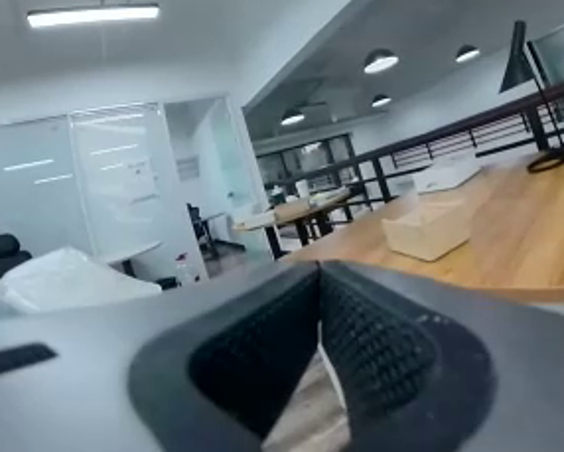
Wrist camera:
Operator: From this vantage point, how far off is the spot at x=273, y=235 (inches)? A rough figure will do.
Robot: 93 in.
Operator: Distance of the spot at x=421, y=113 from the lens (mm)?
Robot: 5832 mm.
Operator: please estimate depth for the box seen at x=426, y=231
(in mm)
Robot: 566 mm.
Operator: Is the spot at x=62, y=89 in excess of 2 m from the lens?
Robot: Yes.
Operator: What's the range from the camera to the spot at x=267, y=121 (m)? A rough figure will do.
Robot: 5.58 m.
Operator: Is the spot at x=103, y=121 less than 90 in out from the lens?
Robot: No.
